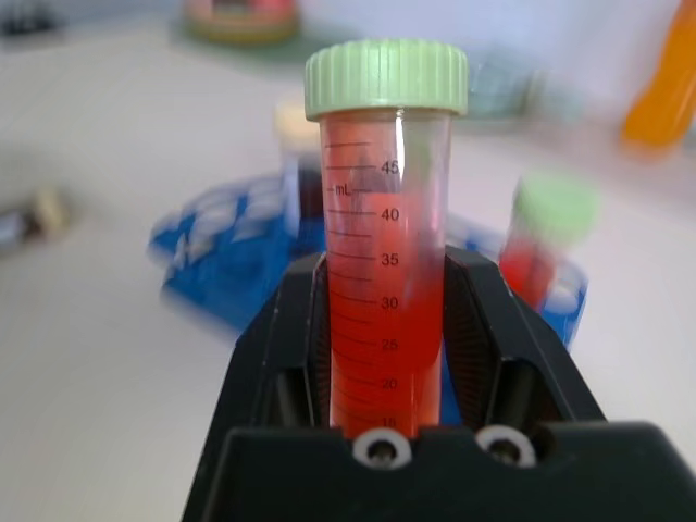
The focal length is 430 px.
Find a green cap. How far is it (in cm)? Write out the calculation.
Pixel: (365, 73)
Edge pixels: (305, 81), (467, 74)
Size in the image = sqrt((467 - 305)**2 + (81 - 74)**2) = 162 px
Physical size ~ 3.1 cm
Distance = focal length * physical size / size in the image = 430 * 3.1 / 162 = 8.2 cm
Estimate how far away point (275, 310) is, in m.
0.079
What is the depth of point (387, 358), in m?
0.094
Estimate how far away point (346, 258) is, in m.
0.091
